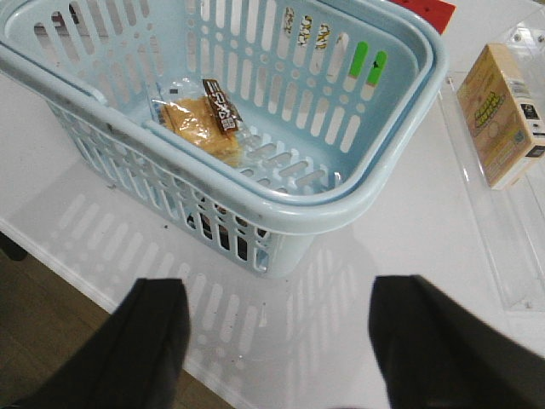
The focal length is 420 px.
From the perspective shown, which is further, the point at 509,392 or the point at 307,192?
the point at 307,192

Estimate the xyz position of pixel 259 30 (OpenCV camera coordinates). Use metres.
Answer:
(-0.010, -0.163, 0.417)

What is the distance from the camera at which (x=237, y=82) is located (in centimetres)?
48.4

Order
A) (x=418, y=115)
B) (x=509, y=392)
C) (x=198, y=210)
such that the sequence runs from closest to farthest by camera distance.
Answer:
(x=509, y=392), (x=418, y=115), (x=198, y=210)

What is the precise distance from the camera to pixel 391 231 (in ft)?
1.480

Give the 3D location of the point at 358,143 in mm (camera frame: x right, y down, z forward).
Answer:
(92, -53, 437)

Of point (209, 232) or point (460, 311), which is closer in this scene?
point (460, 311)

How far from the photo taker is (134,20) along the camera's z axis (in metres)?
0.432

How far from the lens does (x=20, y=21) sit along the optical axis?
321mm

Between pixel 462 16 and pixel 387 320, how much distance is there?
71.5cm

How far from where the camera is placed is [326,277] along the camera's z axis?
41.5 cm

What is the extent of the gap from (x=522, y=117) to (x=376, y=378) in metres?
0.301

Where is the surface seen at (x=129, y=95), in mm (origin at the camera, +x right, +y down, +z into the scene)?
(-157, -110, 470)

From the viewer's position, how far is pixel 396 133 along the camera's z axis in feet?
0.895

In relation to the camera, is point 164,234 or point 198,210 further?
point 164,234

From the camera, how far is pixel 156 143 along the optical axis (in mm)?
249

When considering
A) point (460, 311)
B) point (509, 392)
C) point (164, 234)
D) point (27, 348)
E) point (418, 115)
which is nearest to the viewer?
point (509, 392)

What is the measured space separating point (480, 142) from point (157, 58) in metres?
0.391

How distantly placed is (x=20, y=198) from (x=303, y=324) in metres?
0.309

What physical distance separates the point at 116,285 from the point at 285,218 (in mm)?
229

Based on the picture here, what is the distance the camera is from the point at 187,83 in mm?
519

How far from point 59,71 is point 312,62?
9.17 inches

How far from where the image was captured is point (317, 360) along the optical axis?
372mm
